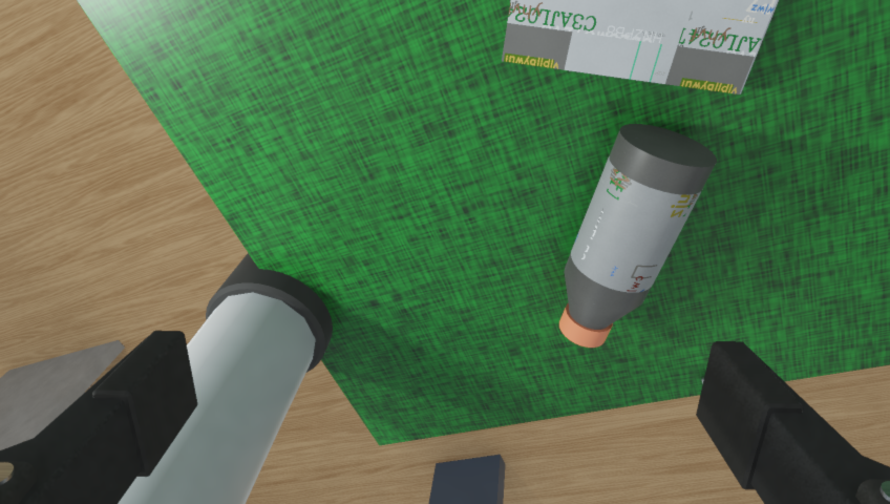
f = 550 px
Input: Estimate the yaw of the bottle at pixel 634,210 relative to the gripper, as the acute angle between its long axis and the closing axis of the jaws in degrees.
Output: 79
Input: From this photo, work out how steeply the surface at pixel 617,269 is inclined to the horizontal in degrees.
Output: 11
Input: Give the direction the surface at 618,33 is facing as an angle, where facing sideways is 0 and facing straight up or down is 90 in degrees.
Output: 90
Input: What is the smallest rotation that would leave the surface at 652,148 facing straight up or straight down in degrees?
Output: 90
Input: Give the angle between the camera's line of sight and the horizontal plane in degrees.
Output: 56
